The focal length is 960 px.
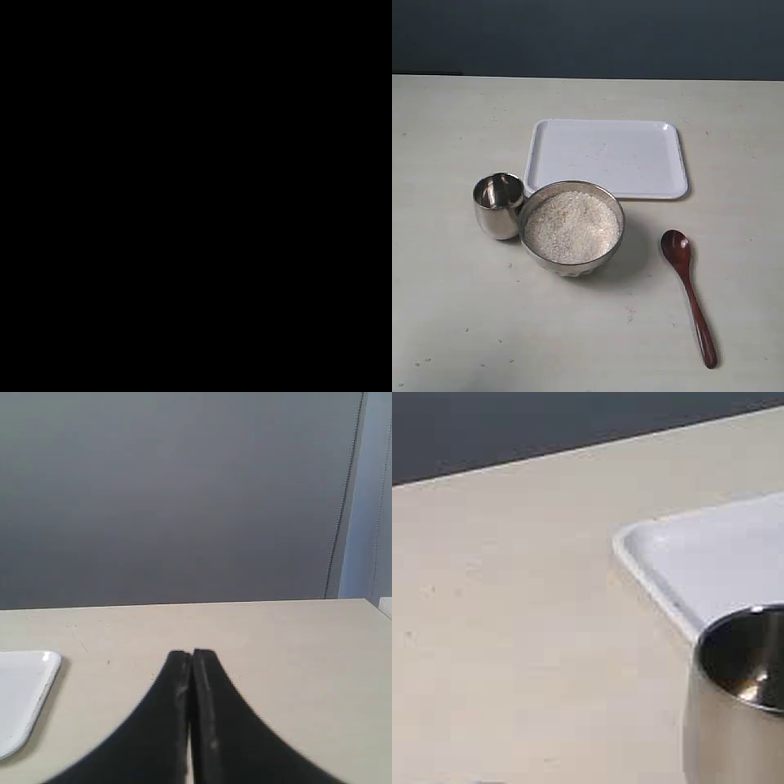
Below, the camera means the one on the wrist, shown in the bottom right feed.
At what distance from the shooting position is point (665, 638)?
20.47 inches

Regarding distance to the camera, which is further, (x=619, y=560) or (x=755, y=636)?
(x=619, y=560)

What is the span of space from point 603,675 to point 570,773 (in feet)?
0.25

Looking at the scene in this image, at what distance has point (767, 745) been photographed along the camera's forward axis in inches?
13.47

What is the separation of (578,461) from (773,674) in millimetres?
358

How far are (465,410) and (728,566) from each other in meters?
0.43

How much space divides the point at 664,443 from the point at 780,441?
0.278 ft

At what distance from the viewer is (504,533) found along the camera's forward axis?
639 millimetres

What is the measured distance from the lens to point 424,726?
1.503 ft

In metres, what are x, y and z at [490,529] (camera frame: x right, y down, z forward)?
(-0.065, -0.040, 0.644)

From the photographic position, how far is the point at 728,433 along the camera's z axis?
0.77 metres

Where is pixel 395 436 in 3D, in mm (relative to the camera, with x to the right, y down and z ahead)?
(-188, -149, 925)

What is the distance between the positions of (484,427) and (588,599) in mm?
437

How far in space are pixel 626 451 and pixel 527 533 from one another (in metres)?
0.15

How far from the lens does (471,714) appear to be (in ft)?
1.52

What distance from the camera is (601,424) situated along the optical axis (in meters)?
0.99

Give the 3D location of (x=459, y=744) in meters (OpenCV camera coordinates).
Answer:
(-0.060, 0.073, 0.445)

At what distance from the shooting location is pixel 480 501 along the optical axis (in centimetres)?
68.5

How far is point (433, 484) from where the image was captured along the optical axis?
71.8cm
